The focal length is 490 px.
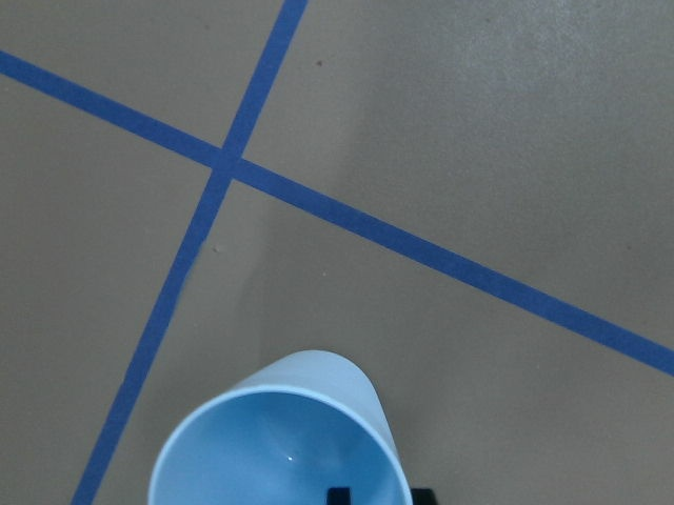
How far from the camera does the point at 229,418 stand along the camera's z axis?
7.57 inches

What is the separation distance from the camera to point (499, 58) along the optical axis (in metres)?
0.204

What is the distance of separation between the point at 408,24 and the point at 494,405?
168mm

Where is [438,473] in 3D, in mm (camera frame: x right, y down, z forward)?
(45, 99, 215)

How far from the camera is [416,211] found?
211 mm

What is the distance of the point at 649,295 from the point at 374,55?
0.506 ft

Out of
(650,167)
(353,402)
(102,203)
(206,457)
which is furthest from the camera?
(102,203)

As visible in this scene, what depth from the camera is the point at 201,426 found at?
15.9 cm

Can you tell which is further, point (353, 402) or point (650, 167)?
point (650, 167)

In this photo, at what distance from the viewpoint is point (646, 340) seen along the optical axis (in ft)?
0.669

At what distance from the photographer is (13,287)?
0.231m

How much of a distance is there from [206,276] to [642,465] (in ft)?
0.679

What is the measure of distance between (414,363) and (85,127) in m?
0.184

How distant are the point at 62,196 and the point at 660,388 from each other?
10.97 inches

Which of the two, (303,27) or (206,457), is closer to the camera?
(206,457)

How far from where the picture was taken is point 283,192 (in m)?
0.216

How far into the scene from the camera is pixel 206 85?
217 millimetres

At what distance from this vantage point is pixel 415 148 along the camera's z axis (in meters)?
0.209

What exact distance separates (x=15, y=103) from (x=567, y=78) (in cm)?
24.7

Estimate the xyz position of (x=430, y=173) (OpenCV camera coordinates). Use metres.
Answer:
(0.040, -0.034, 0.209)

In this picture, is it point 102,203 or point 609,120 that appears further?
point 102,203

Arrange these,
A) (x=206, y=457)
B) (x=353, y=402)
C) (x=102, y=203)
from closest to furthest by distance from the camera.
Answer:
(x=353, y=402) → (x=206, y=457) → (x=102, y=203)

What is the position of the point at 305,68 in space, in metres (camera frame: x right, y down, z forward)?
(-0.014, -0.080, 0.212)
